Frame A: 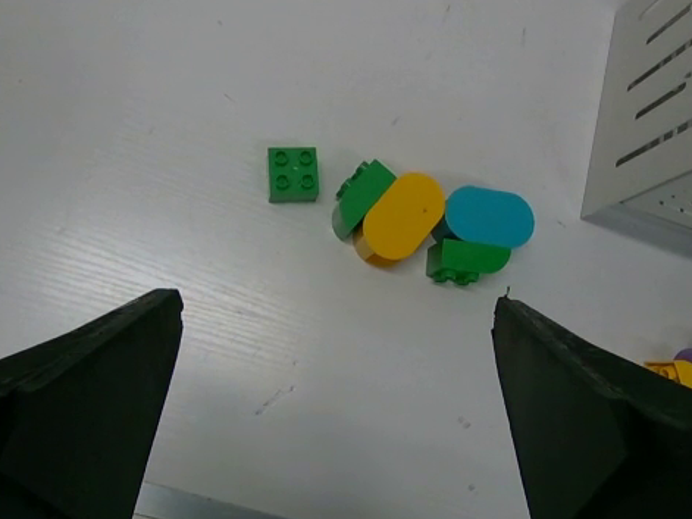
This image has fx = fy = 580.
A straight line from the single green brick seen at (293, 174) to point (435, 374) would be 16.0cm long.
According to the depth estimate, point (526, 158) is 42.4cm from the camera.
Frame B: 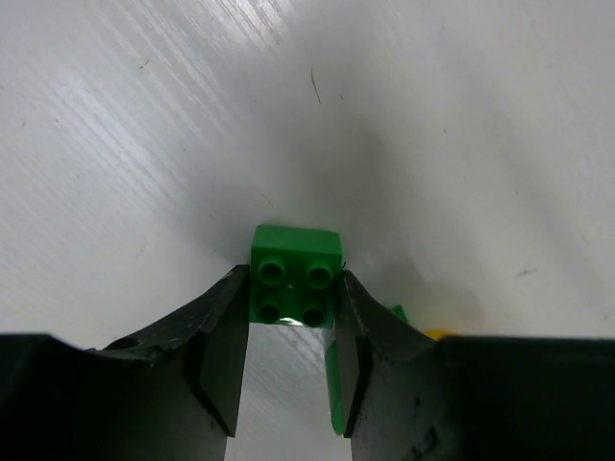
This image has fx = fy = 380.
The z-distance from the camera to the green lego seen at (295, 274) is 13.5cm.
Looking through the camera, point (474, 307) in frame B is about 16.8cm away.
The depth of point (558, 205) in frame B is 15.0cm.
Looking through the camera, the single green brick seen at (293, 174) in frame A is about 36.9cm away.
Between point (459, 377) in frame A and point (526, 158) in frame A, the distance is 16.9cm.
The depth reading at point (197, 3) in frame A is 39.8cm.
